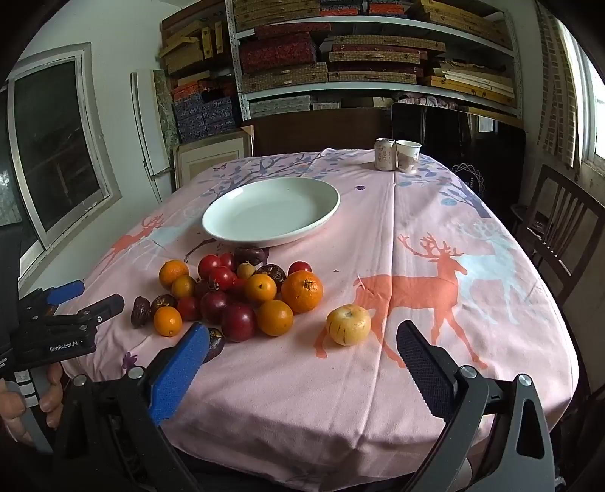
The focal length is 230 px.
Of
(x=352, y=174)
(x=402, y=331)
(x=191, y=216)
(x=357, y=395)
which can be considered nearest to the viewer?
(x=402, y=331)

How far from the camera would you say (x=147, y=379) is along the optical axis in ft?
0.202

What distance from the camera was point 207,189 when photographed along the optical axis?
640 mm

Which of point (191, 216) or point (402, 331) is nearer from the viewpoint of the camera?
point (402, 331)

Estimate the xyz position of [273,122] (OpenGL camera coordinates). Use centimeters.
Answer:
(-19.8, 86.3, -129.5)

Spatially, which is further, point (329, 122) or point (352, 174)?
point (329, 122)

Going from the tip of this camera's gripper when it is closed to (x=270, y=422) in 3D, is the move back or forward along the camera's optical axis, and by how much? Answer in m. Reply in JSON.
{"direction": "forward", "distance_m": 0.022}

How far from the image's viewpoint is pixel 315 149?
1.343m

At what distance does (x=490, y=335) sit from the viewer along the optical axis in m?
0.182

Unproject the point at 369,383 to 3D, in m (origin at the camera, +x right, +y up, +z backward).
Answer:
(0.056, -0.107, -0.173)

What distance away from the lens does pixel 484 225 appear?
337 mm

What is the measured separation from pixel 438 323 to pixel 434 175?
0.489 m

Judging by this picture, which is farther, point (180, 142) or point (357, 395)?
point (180, 142)

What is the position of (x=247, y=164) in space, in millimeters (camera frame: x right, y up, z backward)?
(-210, 343, -791)

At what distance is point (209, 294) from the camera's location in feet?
0.806

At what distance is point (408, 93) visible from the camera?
1.080 meters

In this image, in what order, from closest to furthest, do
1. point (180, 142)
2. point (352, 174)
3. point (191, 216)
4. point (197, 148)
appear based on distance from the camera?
point (191, 216) → point (352, 174) → point (197, 148) → point (180, 142)

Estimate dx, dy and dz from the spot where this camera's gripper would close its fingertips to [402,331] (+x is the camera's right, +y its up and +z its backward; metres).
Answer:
(0.047, 0.000, 0.026)

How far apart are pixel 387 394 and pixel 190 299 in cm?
23.9

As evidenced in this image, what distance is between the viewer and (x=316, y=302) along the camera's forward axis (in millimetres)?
247

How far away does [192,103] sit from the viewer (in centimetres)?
131.4

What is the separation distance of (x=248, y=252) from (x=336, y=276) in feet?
0.401

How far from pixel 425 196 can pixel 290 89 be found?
1.199 meters

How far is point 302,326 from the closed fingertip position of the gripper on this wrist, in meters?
0.115

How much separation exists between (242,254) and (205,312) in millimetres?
102

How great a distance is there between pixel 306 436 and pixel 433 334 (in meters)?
0.156

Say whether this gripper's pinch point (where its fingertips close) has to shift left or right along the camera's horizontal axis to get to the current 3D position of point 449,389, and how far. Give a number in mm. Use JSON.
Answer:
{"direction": "right", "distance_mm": 49}
